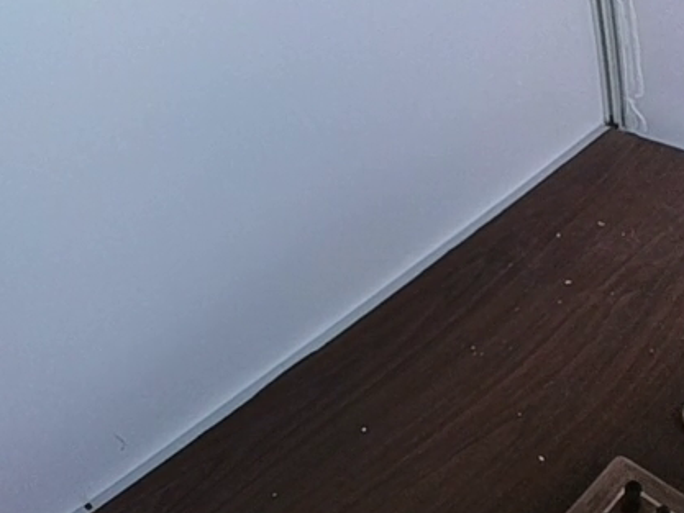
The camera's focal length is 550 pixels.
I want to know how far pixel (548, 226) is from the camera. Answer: Along the camera's viewing axis, pixel (548, 226) is 67.3 cm out.
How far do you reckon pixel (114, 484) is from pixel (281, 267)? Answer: In the real scene, pixel (114, 484) and pixel (281, 267) are separated by 33.5 cm, point to point.
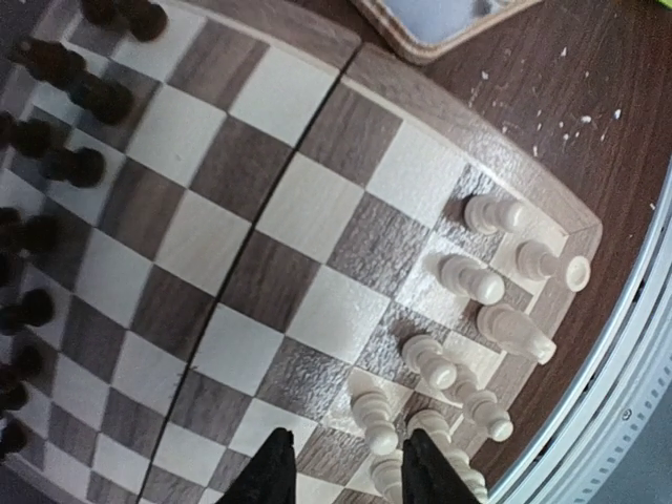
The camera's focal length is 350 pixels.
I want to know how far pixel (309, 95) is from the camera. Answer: Along the camera's viewing axis, pixel (309, 95) is 11.7 cm out.
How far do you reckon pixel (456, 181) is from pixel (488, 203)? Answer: In the real scene, pixel (456, 181) and pixel (488, 203) are separated by 1.6 cm, point to point.
